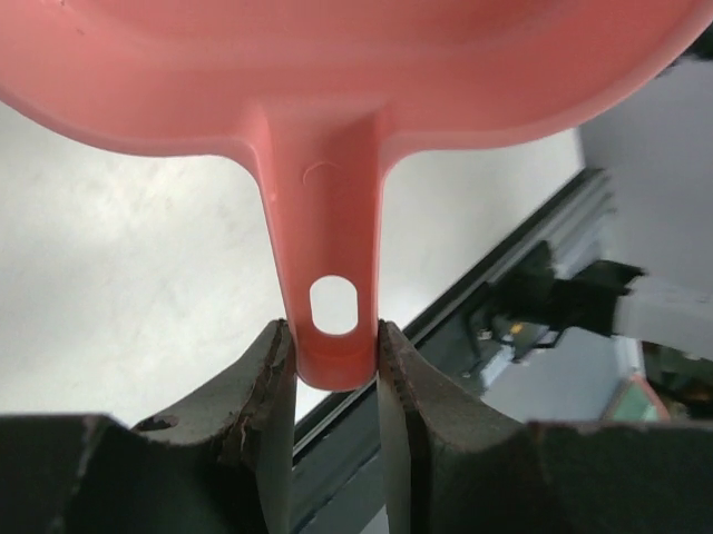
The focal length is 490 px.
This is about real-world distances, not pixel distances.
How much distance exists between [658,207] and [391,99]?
0.736 meters

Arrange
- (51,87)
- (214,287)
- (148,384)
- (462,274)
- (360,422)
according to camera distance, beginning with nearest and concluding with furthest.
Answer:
(51,87), (148,384), (214,287), (360,422), (462,274)

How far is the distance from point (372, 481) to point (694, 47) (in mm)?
487

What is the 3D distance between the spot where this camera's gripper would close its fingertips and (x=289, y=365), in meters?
0.039

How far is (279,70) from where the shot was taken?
0.104m

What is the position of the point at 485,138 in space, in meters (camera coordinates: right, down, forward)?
(0.025, -0.025, 0.095)

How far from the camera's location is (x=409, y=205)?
502 mm

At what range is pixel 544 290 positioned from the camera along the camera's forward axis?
58.6 centimetres

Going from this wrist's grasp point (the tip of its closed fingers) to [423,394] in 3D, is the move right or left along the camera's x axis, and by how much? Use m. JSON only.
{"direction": "right", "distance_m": 0.017}

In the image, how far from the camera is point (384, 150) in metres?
0.097

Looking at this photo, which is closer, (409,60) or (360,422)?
(409,60)

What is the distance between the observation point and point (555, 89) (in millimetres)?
92

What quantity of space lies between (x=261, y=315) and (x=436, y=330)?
227 millimetres

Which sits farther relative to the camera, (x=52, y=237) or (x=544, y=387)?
(x=544, y=387)

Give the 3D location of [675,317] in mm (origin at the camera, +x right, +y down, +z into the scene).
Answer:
(315, 50, 480)

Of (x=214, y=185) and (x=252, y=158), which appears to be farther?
(x=214, y=185)

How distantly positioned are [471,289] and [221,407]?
528 mm

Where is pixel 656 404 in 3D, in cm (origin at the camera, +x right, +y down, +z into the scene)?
(58.5, 26.8, 94.6)

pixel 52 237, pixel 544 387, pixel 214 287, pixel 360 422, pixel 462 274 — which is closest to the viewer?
pixel 52 237

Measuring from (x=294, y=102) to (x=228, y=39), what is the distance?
2.3 cm

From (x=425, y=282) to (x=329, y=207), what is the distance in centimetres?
43.5

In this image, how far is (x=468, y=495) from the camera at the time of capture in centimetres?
5.0

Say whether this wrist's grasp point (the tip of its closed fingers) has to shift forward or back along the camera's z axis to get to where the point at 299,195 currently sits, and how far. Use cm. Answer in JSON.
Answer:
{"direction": "back", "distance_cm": 4.7}

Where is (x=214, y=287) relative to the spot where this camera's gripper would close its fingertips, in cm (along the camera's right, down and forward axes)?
(-10.6, -0.4, 22.6)

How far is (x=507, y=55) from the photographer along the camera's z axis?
0.101 metres

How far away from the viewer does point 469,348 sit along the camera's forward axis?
59.4cm

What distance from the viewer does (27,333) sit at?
0.976ft
